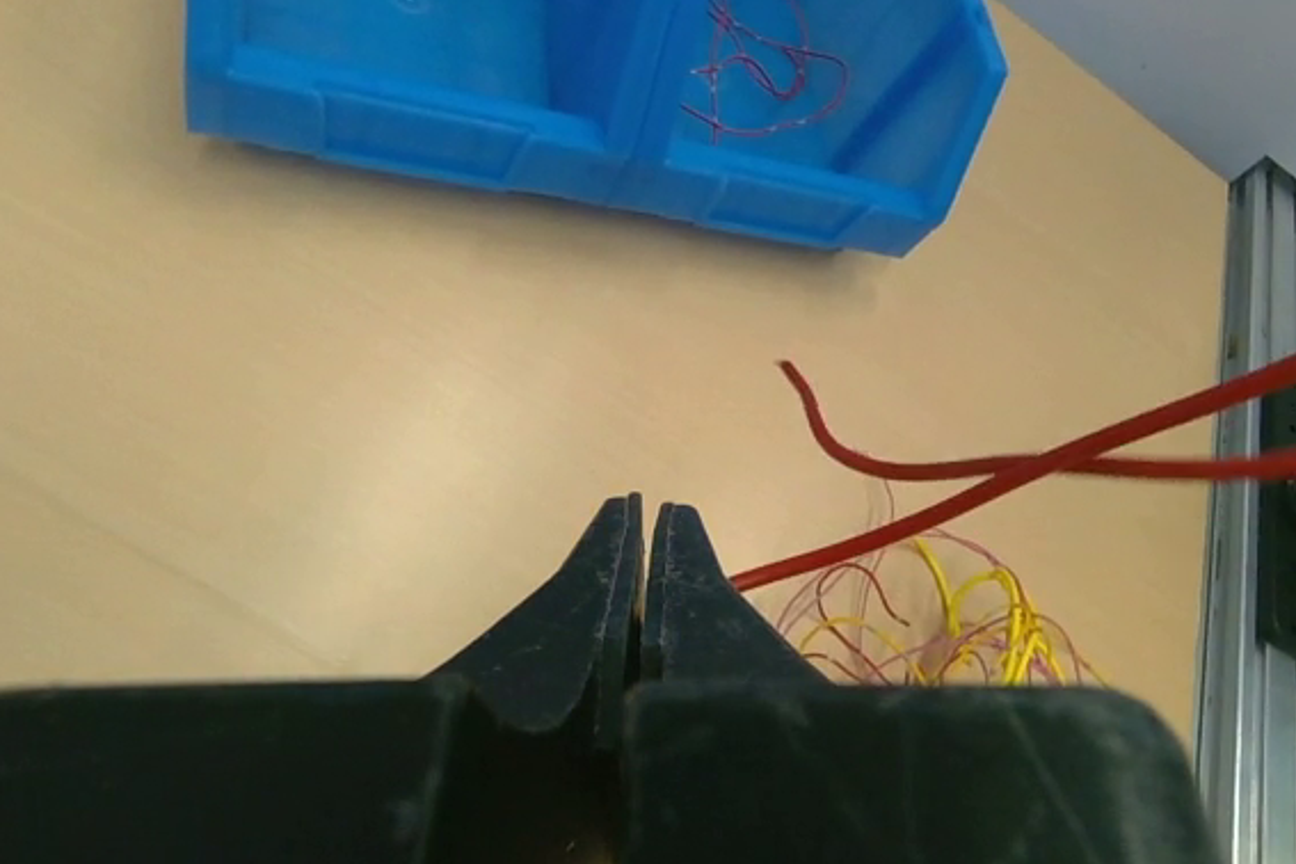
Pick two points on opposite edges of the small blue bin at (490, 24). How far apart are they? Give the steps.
Real size ≈ 30.4 cm
Opposite edges: (188, 55), (1000, 55)
Size in the image = 1000 - 188 = 812 px
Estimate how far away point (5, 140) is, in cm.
29.8
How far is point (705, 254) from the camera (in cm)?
40.9
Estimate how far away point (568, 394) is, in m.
0.349
